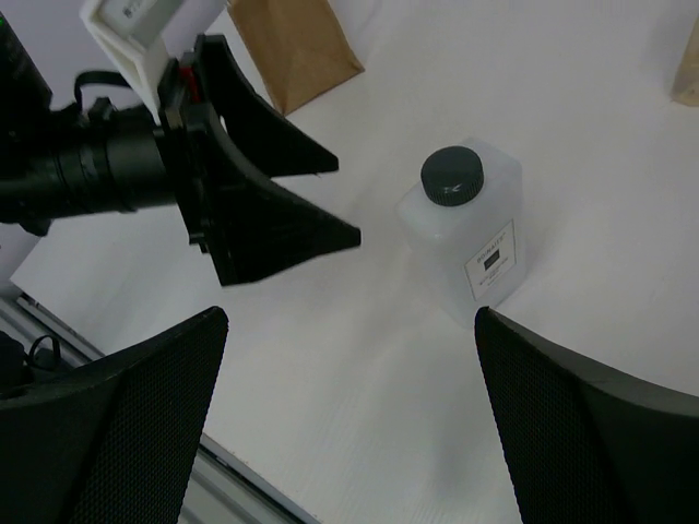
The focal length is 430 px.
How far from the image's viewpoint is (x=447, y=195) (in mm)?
243

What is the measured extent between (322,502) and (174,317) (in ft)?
0.919

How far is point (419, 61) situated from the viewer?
560 mm

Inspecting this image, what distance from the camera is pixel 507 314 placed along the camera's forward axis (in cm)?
37.1

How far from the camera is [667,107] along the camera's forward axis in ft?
1.330

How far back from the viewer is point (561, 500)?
0.088m

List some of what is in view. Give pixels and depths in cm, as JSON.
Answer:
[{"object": "canvas bag", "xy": [293, 49], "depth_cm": 54.9}]

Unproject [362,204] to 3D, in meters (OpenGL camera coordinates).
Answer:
(0.008, 0.070, -0.485)

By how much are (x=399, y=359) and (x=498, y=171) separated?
0.200m

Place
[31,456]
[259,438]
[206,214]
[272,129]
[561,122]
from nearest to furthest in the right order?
[31,456], [206,214], [272,129], [259,438], [561,122]

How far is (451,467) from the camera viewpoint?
33.2 cm

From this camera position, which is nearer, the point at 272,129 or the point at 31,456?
the point at 31,456

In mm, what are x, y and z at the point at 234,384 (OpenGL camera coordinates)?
(-123, -121, -437)

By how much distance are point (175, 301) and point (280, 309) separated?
15.2 cm

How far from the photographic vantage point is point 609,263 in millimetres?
359

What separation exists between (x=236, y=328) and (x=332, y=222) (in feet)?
0.872

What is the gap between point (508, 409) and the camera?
118 millimetres

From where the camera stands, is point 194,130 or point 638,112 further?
point 638,112
